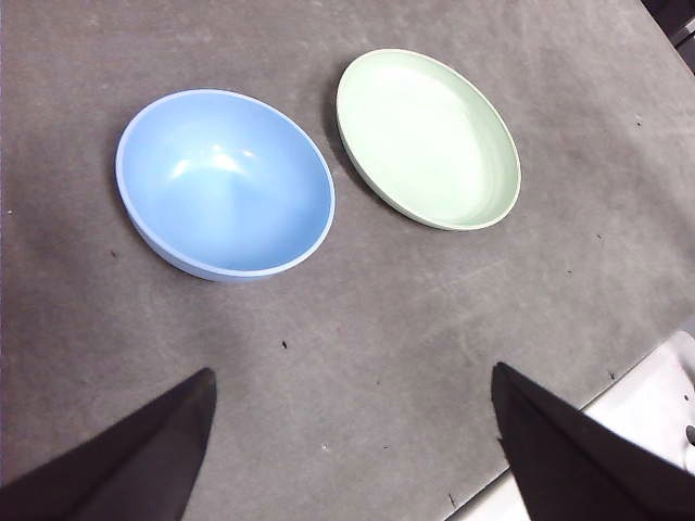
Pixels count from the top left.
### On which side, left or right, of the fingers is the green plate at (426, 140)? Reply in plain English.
Right for the green plate.

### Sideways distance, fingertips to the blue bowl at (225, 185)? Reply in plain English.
Close to 9.6 cm left.

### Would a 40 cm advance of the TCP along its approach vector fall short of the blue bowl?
no

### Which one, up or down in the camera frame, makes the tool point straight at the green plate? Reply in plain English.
Looks like up.

